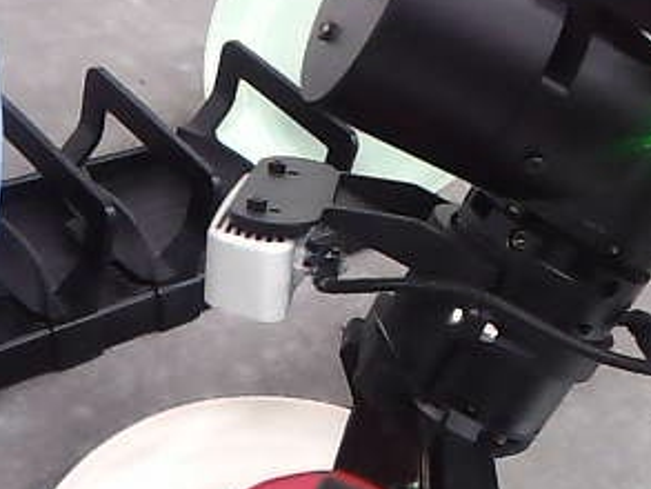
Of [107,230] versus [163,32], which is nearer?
[107,230]

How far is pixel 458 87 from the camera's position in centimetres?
24.9

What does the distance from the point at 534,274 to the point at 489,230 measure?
0.056ft

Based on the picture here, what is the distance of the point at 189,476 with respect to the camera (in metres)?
0.40

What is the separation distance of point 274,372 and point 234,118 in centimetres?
17.3

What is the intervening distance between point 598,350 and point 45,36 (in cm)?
50.9

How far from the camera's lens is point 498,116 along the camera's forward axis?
0.828 feet

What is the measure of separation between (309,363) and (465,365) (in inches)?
8.70

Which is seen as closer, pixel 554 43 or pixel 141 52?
pixel 554 43

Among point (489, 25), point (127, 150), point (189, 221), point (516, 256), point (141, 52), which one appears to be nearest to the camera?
point (489, 25)

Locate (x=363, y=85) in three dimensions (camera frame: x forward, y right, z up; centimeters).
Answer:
(25.1, 0.9, 3.8)

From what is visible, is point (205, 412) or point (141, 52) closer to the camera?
point (205, 412)

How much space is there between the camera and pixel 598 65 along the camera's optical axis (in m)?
0.25

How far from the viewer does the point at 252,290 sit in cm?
27.6

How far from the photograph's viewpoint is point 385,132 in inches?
10.35

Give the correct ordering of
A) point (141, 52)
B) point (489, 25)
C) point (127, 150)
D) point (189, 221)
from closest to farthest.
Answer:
point (489, 25) → point (189, 221) → point (127, 150) → point (141, 52)

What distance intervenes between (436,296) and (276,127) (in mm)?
321

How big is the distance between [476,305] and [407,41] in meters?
0.07

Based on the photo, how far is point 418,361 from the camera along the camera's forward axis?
0.942 feet

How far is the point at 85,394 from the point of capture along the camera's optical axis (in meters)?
0.44

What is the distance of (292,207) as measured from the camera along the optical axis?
27.9cm

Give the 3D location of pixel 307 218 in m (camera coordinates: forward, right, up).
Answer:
(0.275, -0.005, 0.007)

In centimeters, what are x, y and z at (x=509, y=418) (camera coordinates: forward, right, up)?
(28.5, 5.3, -5.0)
